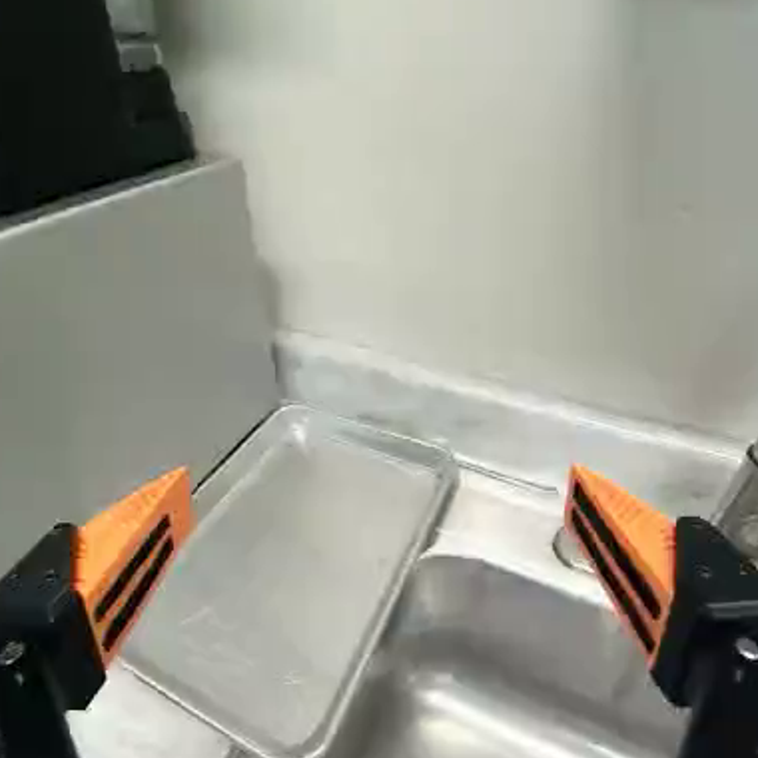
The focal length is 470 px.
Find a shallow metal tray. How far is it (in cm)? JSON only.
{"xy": [258, 635], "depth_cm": 38.8}
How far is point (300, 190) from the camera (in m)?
0.494
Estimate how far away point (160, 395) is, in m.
0.408
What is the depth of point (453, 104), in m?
0.391
